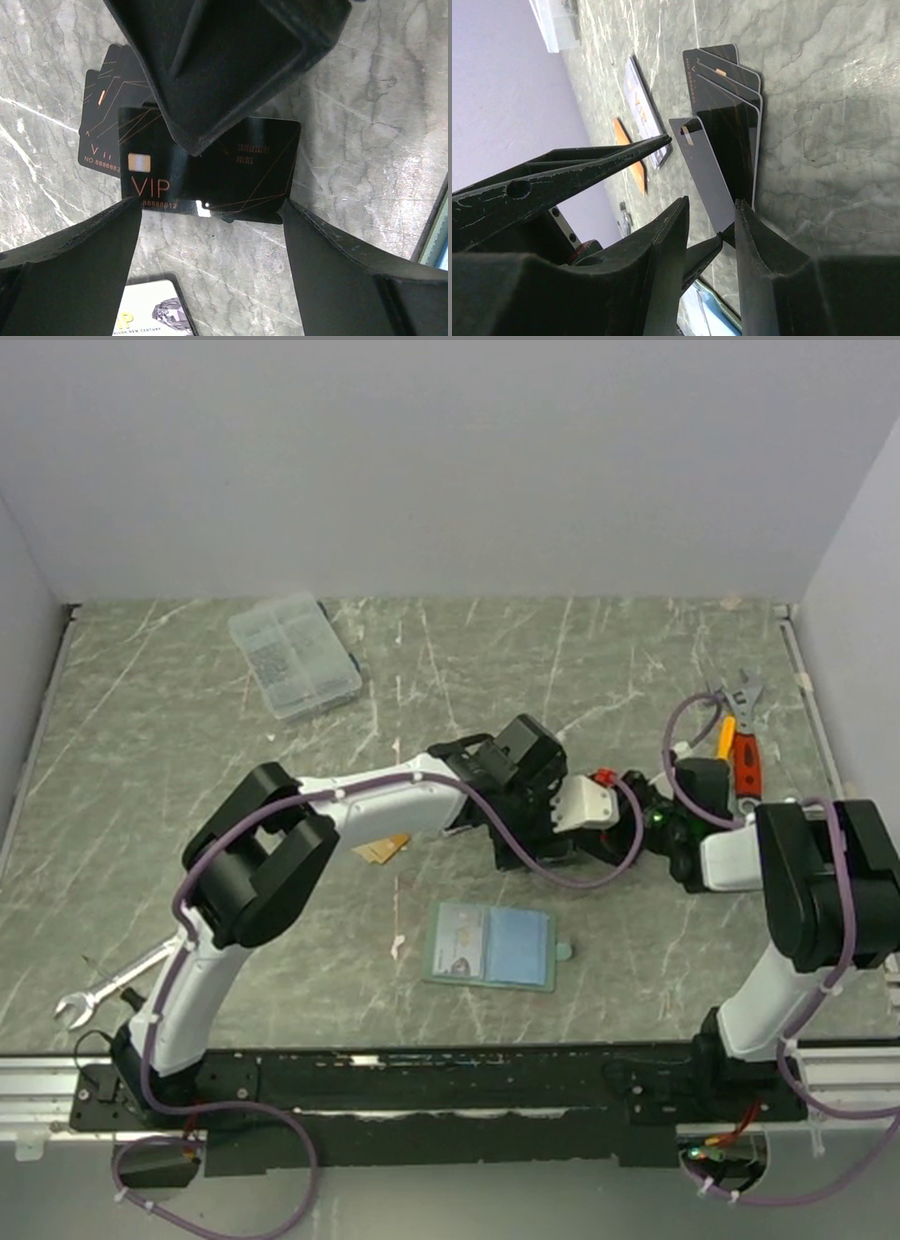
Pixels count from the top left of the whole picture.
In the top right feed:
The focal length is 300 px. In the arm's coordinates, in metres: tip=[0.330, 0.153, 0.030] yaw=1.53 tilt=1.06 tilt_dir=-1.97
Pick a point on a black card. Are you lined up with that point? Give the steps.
Black card: pixel (707, 175)
Spot straight below the gripper: (736, 194)
Error right in the image: about -0.028 m
Error up in the image: about -0.003 m
Image right, in the arm's axes = (cos(yaw), sin(yaw)) = (cos(1.53), sin(1.53)) = (0.041, 0.999)
Image up, in the arm's axes = (-sin(yaw), cos(yaw)) = (-0.999, 0.041)
Move = error right * image right + error up * image up = -0.028 * (0.041, 0.999) + (-0.003) * (-0.999, 0.041) = (0.002, -0.028) m
Goal = tip + move = (0.330, 0.153) + (0.002, -0.028) = (0.332, 0.125) m
Length of the move = sqrt(0.002^2 + (-0.028)^2) = 0.028 m
Lined up (within 0.02 m)? 0.028 >= 0.02, so no
